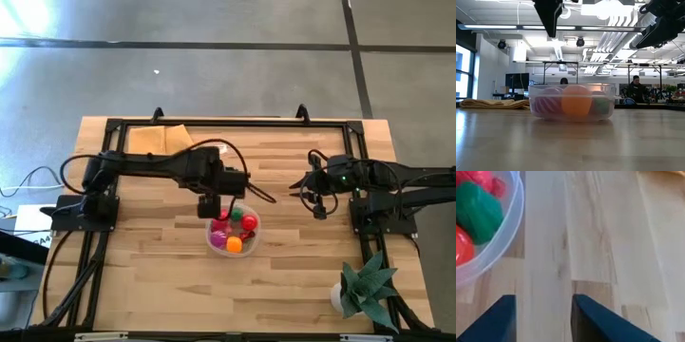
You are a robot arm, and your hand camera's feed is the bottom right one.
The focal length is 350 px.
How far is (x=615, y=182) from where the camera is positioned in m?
0.418

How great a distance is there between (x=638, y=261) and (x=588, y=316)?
27.8 cm

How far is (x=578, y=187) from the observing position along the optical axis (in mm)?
398

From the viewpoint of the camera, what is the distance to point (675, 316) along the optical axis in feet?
1.103

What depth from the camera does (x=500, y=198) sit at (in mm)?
355

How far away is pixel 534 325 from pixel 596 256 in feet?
0.320

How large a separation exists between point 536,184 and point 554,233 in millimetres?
68

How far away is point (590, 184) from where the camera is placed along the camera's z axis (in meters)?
0.405

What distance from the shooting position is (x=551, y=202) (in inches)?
14.79

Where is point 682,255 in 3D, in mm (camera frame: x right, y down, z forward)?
(111, -1, 380)

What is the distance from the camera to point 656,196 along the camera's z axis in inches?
16.58

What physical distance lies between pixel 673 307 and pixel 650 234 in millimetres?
83

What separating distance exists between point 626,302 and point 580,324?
0.794ft

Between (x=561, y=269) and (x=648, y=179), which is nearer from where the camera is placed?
(x=561, y=269)

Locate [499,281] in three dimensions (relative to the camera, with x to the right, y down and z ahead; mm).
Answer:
(-63, 22, 307)

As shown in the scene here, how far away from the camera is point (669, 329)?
32.6 cm

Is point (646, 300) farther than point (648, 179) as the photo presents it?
No

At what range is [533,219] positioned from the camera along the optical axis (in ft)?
1.166

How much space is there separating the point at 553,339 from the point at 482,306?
0.215ft

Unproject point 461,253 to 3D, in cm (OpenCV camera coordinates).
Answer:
(-8.8, -0.3, 27.0)
